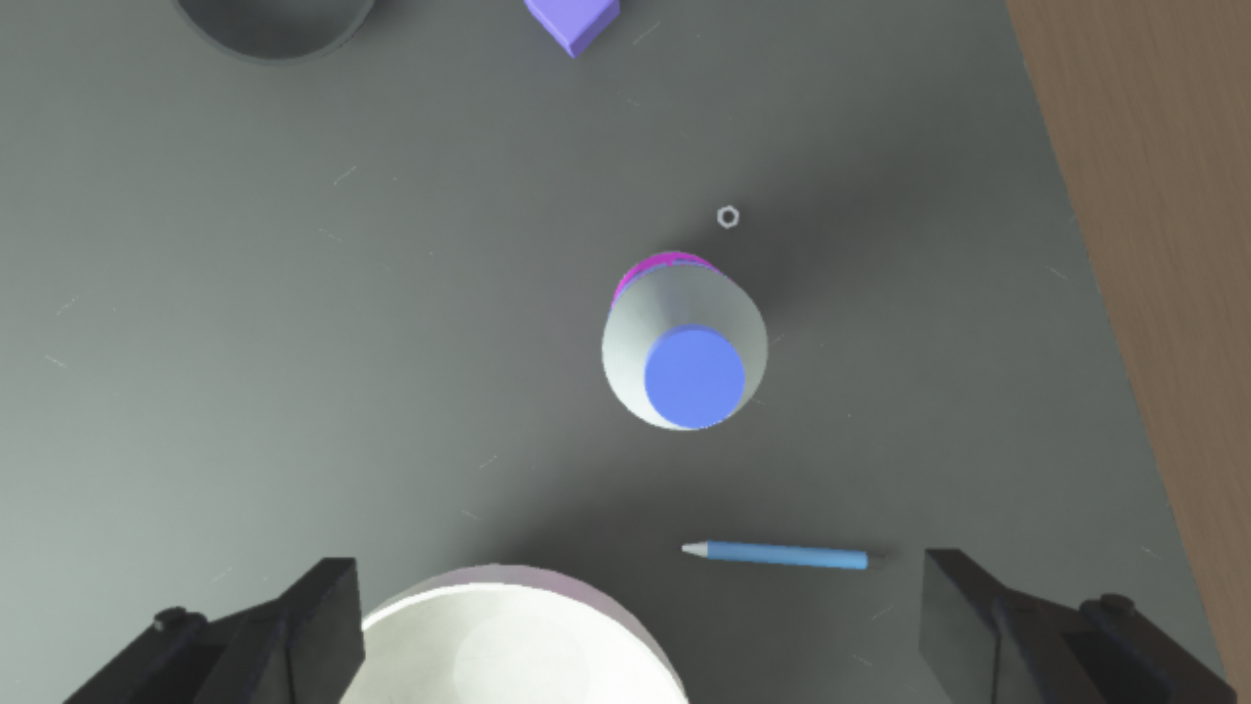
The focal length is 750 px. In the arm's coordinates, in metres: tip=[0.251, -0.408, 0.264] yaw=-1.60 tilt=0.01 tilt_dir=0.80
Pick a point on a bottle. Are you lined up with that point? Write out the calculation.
Bottle: pixel (685, 354)
Where the gripper would land: (640, 361)
Gap right in the image: about 0.014 m
Gap up in the image: about 0.033 m
Image right, in the arm's axes = (cos(yaw), sin(yaw)) = (cos(-1.60), sin(-1.60)) = (-0.029, -1.000)
Image up, in the arm's axes = (-sin(yaw), cos(yaw)) = (1.000, -0.029)
Move = gap right * image right + gap up * image up = 0.014 * (-0.029, -1.000) + 0.033 * (1.000, -0.029) = (0.033, -0.015) m
Goal = tip + move = (0.251, -0.408) + (0.033, -0.015) = (0.284, -0.423) m
Distance to move = sqrt(0.033^2 + (-0.015)^2) = 0.036 m
Lined up (within 0.02 m)? 0.036 >= 0.02, so no
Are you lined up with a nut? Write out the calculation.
Nut: pixel (733, 212)
Where the gripper would land: (640, 361)
Gap right in the image: about 0.047 m
Gap up in the image: about 0.074 m
Image right, in the arm's axes = (cos(yaw), sin(yaw)) = (cos(-1.60), sin(-1.60)) = (-0.029, -1.000)
Image up, in the arm's axes = (-sin(yaw), cos(yaw)) = (1.000, -0.029)
Move = gap right * image right + gap up * image up = 0.047 * (-0.029, -1.000) + 0.074 * (1.000, -0.029) = (0.073, -0.049) m
Goal = tip + move = (0.251, -0.408) + (0.073, -0.049) = (0.324, -0.457) m
Distance to move = sqrt(0.073^2 + (-0.049)^2) = 0.088 m
Lined up (within 0.02 m)? 0.088 >= 0.02, so no
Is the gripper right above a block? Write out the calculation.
Block: pixel (573, 20)
Where the gripper would land: (640, 361)
Gap right in the image: about -0.027 m
Gap up in the image: about 0.157 m
Image right, in the arm's axes = (cos(yaw), sin(yaw)) = (cos(-1.60), sin(-1.60)) = (-0.029, -1.000)
Image up, in the arm's axes = (-sin(yaw), cos(yaw)) = (1.000, -0.029)
Move = gap right * image right + gap up * image up = -0.027 * (-0.029, -1.000) + 0.157 * (1.000, -0.029) = (0.158, 0.022) m
Goal = tip + move = (0.251, -0.408) + (0.158, 0.022) = (0.409, -0.386) m
Distance to move = sqrt(0.158^2 + 0.022^2) = 0.160 m
Lined up (within 0.02 m)? 0.160 >= 0.02, so no
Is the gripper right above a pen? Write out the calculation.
Pen: pixel (788, 554)
Where the gripper would land: (640, 361)
Gap right in the image: about 0.076 m
Gap up in the image: about -0.103 m
Image right, in the arm's axes = (cos(yaw), sin(yaw)) = (cos(-1.60), sin(-1.60)) = (-0.029, -1.000)
Image up, in the arm's axes = (-sin(yaw), cos(yaw)) = (1.000, -0.029)
Move = gap right * image right + gap up * image up = 0.076 * (-0.029, -1.000) + (-0.103) * (1.000, -0.029) = (-0.105, -0.073) m
Goal = tip + move = (0.251, -0.408) + (-0.105, -0.073) = (0.146, -0.481) m
Distance to move = sqrt((-0.105)^2 + (-0.073)^2) = 0.128 m
Lined up (within 0.02 m)? 0.128 >= 0.02, so no
